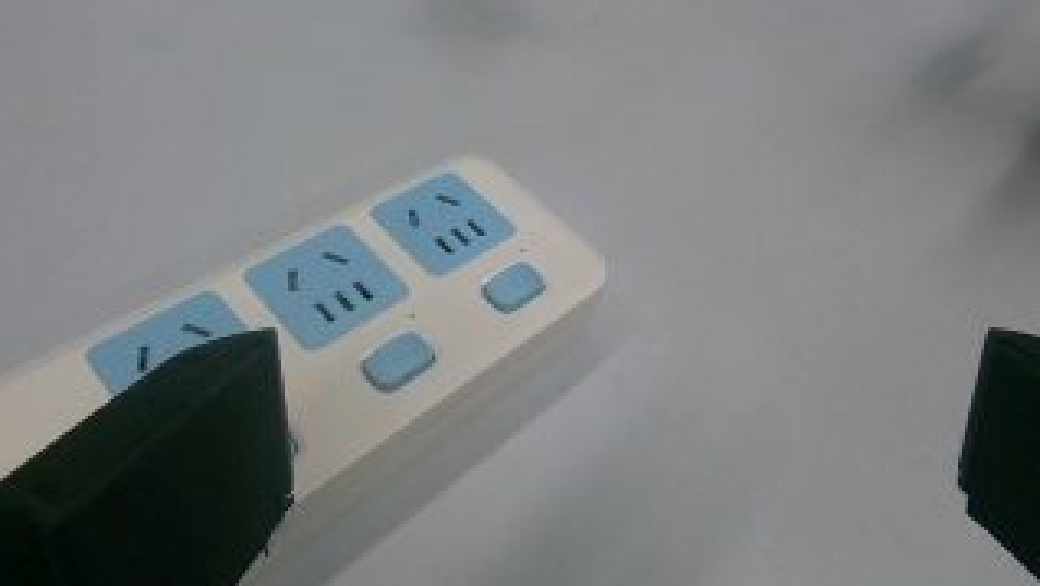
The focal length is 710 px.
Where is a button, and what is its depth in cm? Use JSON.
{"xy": [403, 358], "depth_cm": 19.0}
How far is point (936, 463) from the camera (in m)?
0.238
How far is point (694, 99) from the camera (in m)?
0.336
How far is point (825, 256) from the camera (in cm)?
28.8
